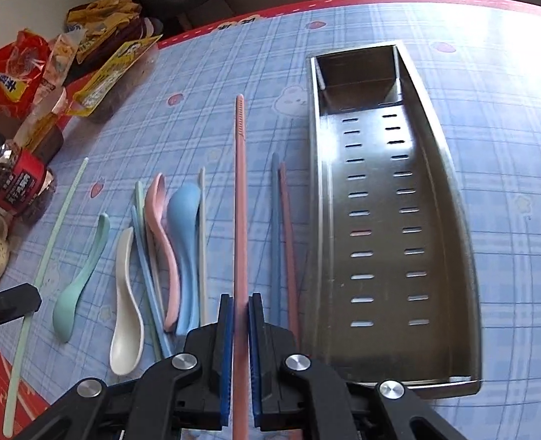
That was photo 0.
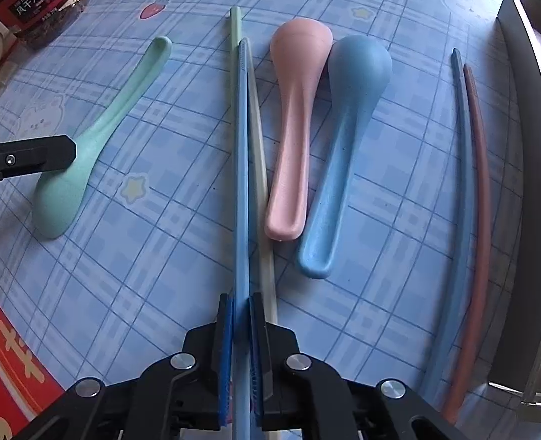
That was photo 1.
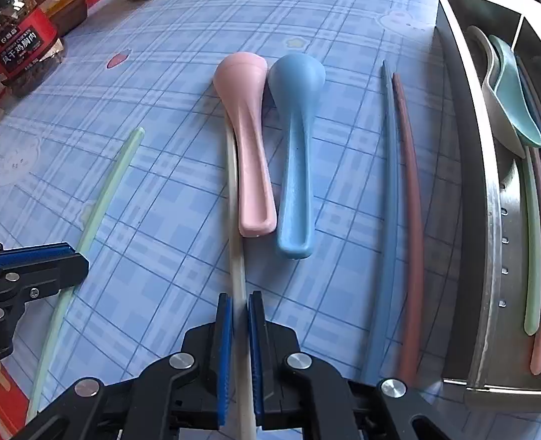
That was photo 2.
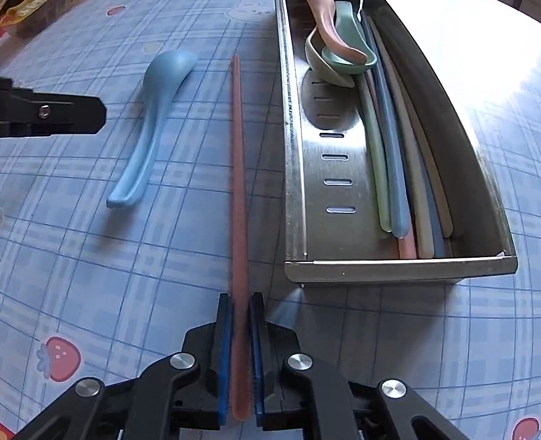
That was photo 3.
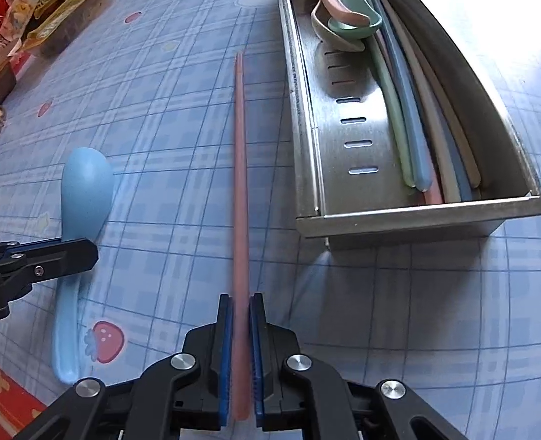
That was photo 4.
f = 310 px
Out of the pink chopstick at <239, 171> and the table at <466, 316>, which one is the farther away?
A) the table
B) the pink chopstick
B) the pink chopstick
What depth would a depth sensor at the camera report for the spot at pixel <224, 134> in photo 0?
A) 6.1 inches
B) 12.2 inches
B) 12.2 inches
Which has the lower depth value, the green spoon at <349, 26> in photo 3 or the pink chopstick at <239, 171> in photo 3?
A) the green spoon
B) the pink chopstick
B) the pink chopstick
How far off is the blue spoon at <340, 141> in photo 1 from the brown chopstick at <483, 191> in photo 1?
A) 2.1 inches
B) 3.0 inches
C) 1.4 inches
B) 3.0 inches
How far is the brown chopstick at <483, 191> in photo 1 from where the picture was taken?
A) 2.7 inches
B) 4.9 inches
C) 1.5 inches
B) 4.9 inches
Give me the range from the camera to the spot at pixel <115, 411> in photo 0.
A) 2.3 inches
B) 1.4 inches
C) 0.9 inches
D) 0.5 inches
A) 2.3 inches
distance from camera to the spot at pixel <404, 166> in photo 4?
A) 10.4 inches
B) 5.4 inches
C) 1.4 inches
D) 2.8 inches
B) 5.4 inches
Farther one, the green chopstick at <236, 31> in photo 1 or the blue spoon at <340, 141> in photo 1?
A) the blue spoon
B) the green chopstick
B) the green chopstick
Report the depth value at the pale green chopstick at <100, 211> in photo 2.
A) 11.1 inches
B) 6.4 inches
B) 6.4 inches
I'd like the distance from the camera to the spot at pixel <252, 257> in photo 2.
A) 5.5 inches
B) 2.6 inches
A) 5.5 inches
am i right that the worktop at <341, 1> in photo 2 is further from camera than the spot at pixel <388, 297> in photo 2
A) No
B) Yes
B) Yes
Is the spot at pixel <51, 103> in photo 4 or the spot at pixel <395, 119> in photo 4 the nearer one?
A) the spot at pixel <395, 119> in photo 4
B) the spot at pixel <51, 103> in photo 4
A) the spot at pixel <395, 119> in photo 4
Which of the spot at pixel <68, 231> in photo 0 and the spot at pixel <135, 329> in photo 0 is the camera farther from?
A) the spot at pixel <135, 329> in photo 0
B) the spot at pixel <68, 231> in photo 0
B) the spot at pixel <68, 231> in photo 0
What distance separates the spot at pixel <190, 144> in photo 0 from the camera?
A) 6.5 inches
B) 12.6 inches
B) 12.6 inches
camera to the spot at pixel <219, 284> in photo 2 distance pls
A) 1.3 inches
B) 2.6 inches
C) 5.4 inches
C) 5.4 inches
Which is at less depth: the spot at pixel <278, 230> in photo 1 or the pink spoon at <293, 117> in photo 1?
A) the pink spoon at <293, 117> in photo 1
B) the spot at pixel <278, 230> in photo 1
B) the spot at pixel <278, 230> in photo 1
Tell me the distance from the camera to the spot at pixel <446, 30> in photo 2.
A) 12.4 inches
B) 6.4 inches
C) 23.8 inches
B) 6.4 inches
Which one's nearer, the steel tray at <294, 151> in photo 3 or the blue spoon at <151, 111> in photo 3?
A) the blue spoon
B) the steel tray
B) the steel tray
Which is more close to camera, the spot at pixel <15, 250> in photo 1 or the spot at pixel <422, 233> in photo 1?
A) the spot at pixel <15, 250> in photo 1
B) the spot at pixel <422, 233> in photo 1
B) the spot at pixel <422, 233> in photo 1
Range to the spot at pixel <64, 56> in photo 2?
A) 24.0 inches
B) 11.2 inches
B) 11.2 inches
